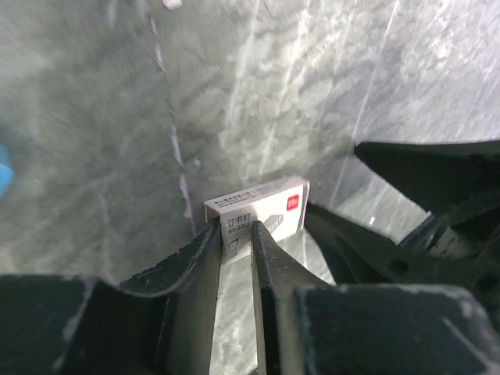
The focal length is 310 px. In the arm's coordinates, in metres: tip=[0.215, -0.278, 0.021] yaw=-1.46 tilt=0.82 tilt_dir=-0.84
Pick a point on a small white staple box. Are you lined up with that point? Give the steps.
Small white staple box: pixel (276, 202)
Going straight down, the gripper lands at: (236, 225)
Error right in the image ≈ 0.023 m
Error up in the image ≈ 0.007 m
Image right, in the arm's axes = (cos(yaw), sin(yaw)) = (cos(-1.46), sin(-1.46)) = (0.111, -0.994)
Image up, in the arm's axes = (-sin(yaw), cos(yaw)) = (0.994, 0.111)
Move = error right × image right + error up × image up = 0.023 × (0.111, -0.994) + 0.007 × (0.994, 0.111) = (0.010, -0.022) m
Target = tip + move = (0.215, -0.278) + (0.010, -0.022) = (0.225, -0.300) m
Distance to move = √(0.010² + (-0.022)²) = 0.024 m
Lined up (within 0.02 m)? 0.024 ≥ 0.02, so no
